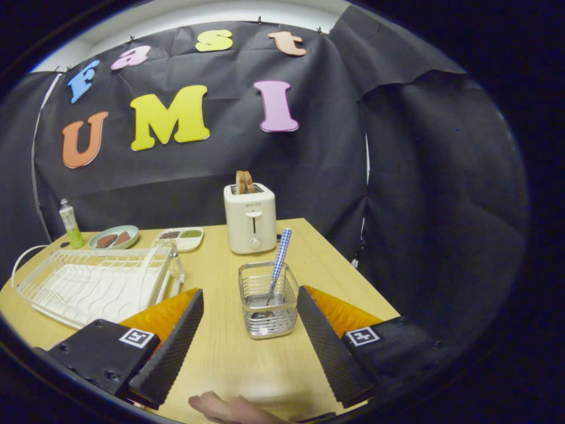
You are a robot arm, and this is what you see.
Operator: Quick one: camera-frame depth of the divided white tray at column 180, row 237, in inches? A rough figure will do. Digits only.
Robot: 21
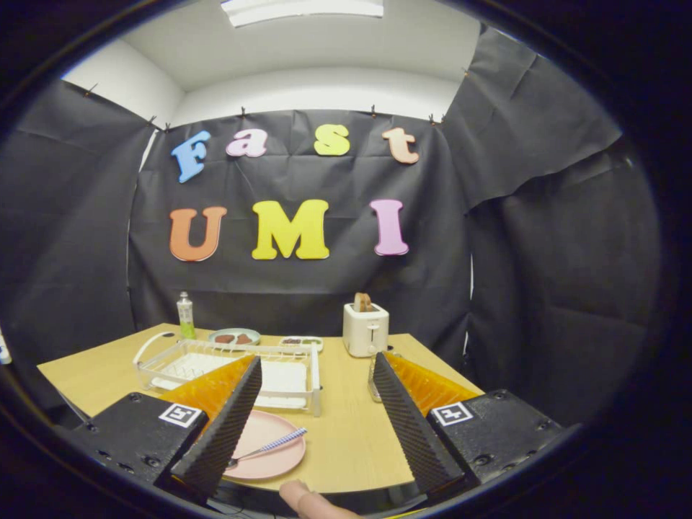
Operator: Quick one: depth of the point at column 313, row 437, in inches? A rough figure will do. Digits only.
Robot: 10
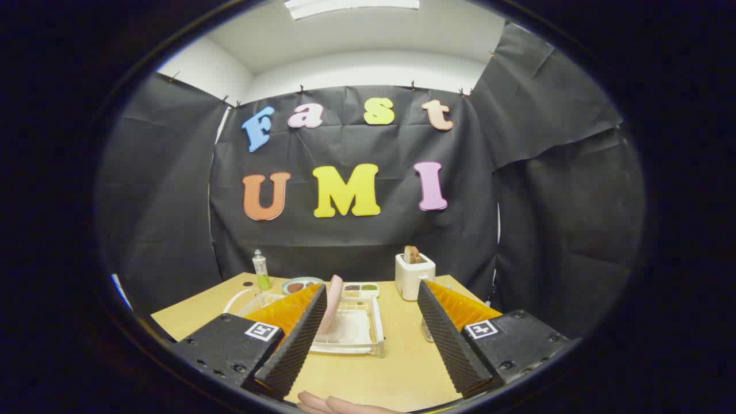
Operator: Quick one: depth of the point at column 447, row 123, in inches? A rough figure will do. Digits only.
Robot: 39
